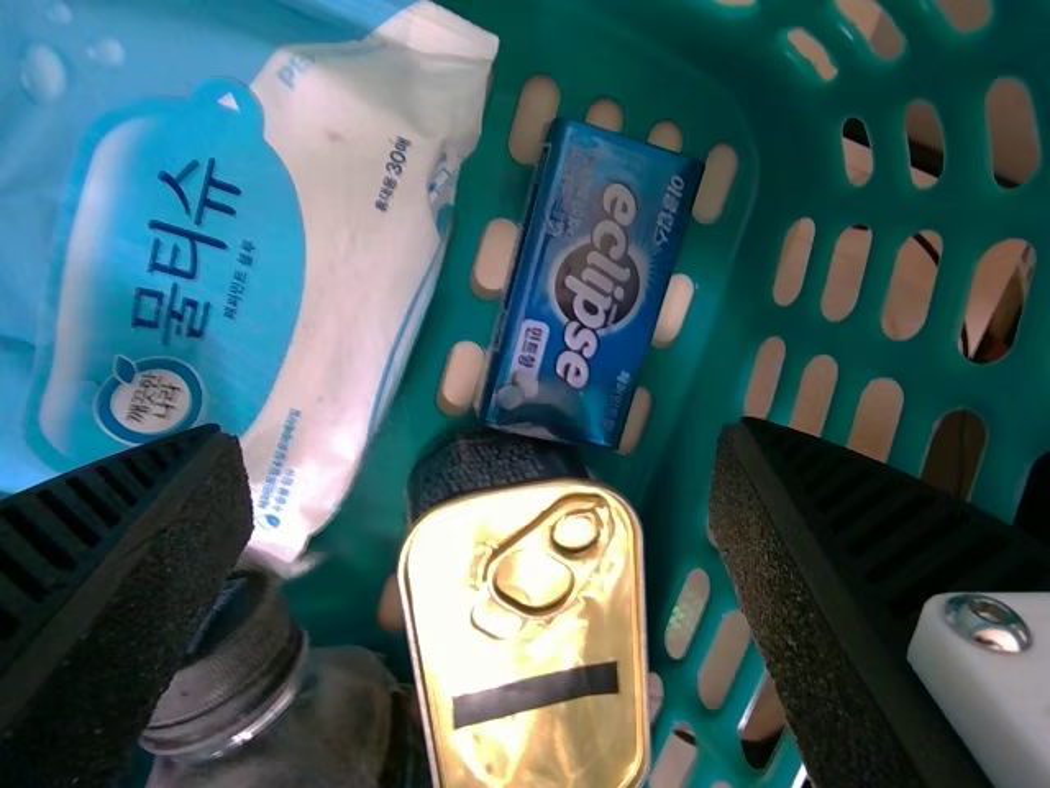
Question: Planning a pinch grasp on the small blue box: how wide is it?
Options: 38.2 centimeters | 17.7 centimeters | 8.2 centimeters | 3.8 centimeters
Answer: 3.8 centimeters

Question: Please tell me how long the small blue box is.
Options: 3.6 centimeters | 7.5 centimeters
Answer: 7.5 centimeters

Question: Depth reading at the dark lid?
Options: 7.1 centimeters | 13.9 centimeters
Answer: 13.9 centimeters

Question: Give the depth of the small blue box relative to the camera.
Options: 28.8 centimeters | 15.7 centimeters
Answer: 15.7 centimeters

